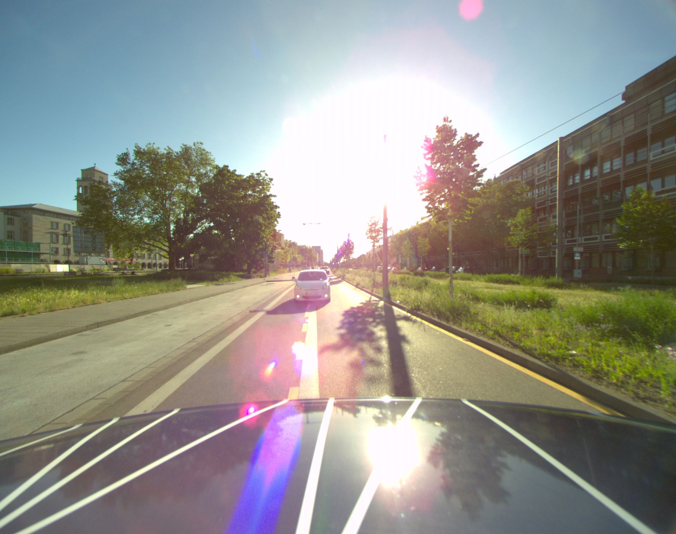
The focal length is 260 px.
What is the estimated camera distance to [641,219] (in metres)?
22.8

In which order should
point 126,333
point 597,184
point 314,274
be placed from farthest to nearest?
point 597,184, point 314,274, point 126,333

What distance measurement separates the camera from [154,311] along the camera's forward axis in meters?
8.88

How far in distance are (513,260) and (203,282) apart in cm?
5410

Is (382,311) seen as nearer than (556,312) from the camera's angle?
No

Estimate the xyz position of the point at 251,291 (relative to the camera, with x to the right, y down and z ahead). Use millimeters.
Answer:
(-6247, 1723, 18217)

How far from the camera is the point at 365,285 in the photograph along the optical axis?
1801 centimetres

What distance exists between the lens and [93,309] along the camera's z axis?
894 centimetres

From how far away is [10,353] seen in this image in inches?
180

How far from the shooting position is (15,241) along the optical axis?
6215cm

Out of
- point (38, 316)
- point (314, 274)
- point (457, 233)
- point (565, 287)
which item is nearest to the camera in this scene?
point (38, 316)

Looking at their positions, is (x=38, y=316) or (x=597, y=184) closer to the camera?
(x=38, y=316)

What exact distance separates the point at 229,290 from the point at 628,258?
44.3 meters

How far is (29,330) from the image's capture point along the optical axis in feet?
19.7

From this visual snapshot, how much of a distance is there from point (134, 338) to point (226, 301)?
6.95 meters

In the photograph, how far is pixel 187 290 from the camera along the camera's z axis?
52.1 feet

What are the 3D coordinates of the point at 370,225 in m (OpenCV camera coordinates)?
(2.42, -3.14, 19.73)

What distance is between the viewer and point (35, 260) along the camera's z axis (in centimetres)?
6613

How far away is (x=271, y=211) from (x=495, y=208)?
112ft

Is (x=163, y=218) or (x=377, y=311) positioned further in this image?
(x=163, y=218)

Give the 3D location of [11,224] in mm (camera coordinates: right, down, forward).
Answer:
(-96405, -12621, 73732)

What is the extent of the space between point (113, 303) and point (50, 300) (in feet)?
5.76

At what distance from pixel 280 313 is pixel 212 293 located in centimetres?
737
